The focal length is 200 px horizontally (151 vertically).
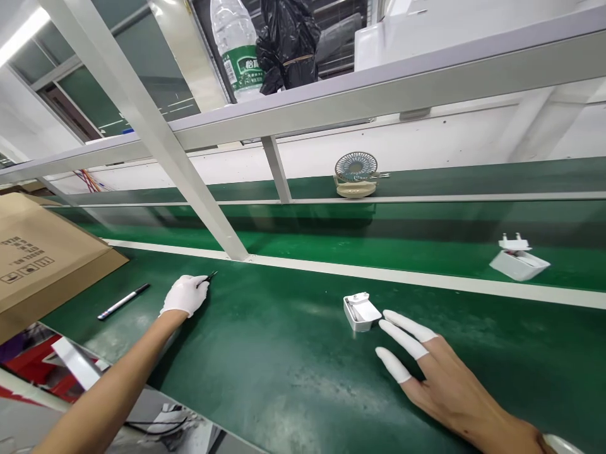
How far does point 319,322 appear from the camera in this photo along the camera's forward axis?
382 millimetres

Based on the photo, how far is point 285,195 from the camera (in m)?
0.876

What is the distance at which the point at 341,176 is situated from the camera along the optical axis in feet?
2.798

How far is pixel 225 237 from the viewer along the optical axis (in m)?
0.482

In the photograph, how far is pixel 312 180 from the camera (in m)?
1.160

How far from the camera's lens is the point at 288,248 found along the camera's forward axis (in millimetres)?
609

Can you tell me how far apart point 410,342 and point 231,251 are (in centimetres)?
43.2

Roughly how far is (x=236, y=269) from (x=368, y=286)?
344mm

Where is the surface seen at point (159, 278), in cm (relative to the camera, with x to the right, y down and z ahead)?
(-44.7, 21.2, 55.3)

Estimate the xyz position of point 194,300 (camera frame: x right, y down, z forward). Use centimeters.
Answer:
(-24.3, 21.8, 40.8)

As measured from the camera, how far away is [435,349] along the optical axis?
0.264m

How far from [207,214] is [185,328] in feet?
1.092

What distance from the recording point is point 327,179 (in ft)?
3.668

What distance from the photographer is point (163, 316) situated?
0.357 metres

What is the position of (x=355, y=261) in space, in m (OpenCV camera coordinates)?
(0.133, 0.120, 0.540)

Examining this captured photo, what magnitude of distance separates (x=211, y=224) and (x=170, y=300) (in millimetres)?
245
